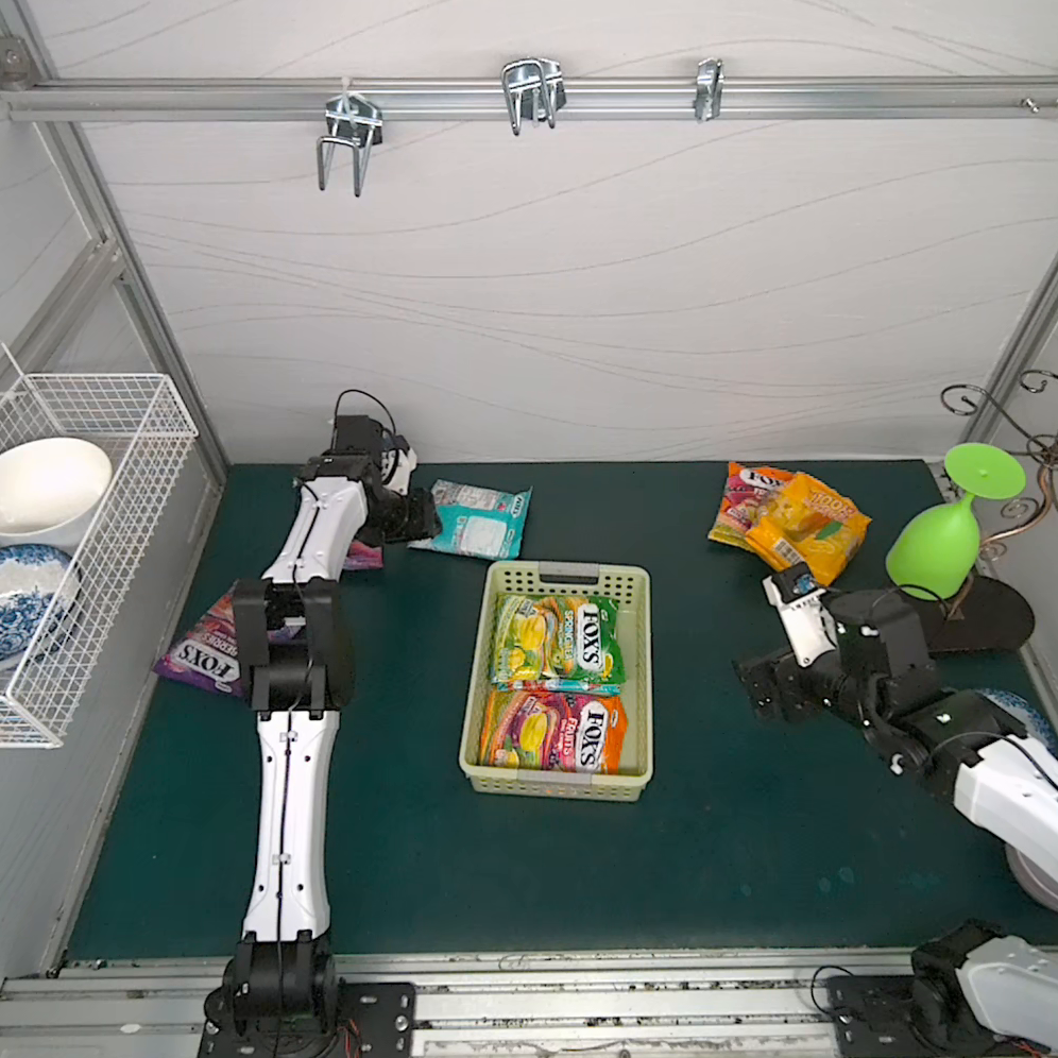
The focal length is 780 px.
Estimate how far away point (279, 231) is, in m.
0.961
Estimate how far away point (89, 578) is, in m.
0.643
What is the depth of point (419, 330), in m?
1.083
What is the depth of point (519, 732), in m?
0.924
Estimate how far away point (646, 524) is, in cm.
116.5
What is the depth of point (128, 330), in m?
1.020
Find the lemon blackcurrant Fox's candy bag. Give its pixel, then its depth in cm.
(572, 731), 93.0 cm
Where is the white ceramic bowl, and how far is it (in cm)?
(20, 491), 78.6 cm
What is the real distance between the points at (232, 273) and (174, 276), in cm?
7.4
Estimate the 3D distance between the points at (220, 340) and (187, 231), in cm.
16.5
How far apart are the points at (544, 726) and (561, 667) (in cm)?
7.7
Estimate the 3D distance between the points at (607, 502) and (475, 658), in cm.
36.4
